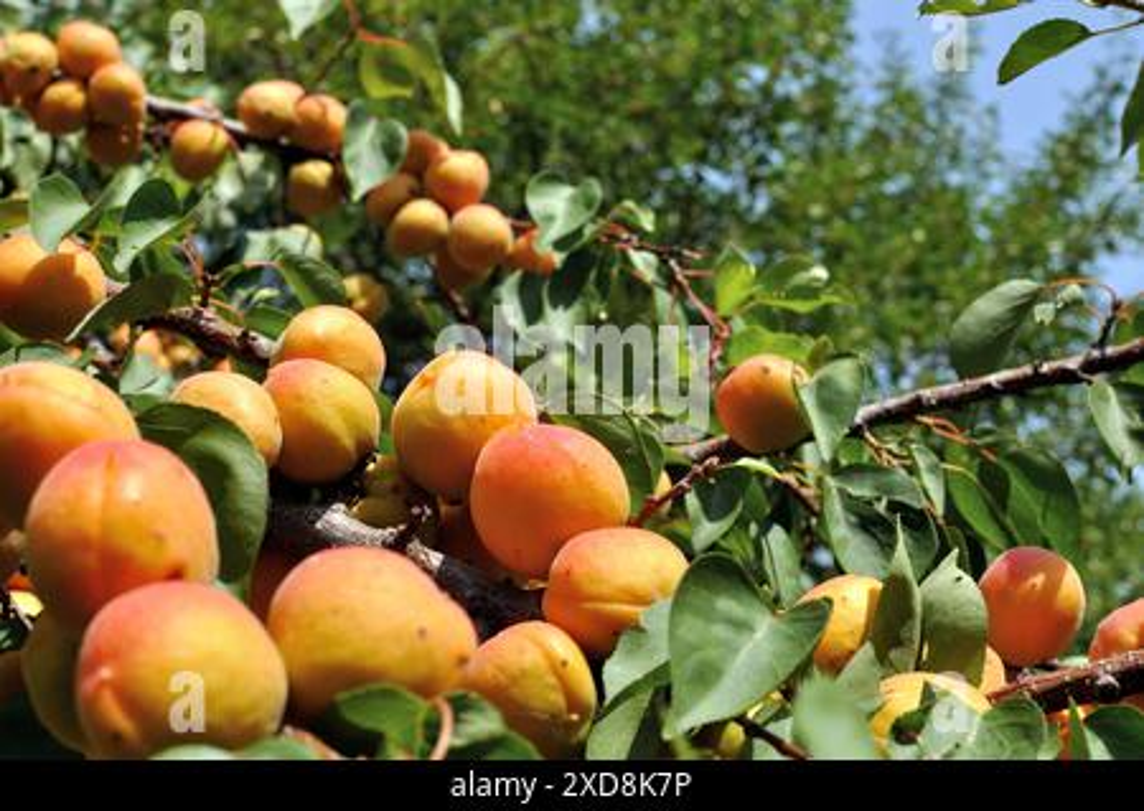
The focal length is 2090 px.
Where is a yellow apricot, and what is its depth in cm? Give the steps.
Position in the image: (537, 685)
Endpoints: (494, 636), (583, 741)
Apparent size = √((583 - 494)² + (741 - 636)²) = 138 px
Real size ≈ 3.8 cm
Depth = focal length · real size / apparent size = 2090 · 3.8 / 138 = 57.6 cm
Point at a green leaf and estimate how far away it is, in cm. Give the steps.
Position in the image: (219, 476)
Endpoints: (179, 405), (258, 552)
Apparent size = √((258 - 179)² + (552 - 405)²) = 167 px
Real size ≈ 4.7 cm
Depth = focal length · real size / apparent size = 2090 · 4.7 / 167 = 58.8 cm
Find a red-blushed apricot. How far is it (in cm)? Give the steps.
Position in the image: (176, 672)
Endpoints: (77, 680), (283, 667)
Apparent size = √((283 - 77)² + (680 - 667)²) = 206 px
Real size ≈ 5.0 cm
Depth = focal length · real size / apparent size = 2090 · 5.0 / 206 = 50.7 cm
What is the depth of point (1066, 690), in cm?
62.8
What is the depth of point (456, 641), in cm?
54.8
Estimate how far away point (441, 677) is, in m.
0.543
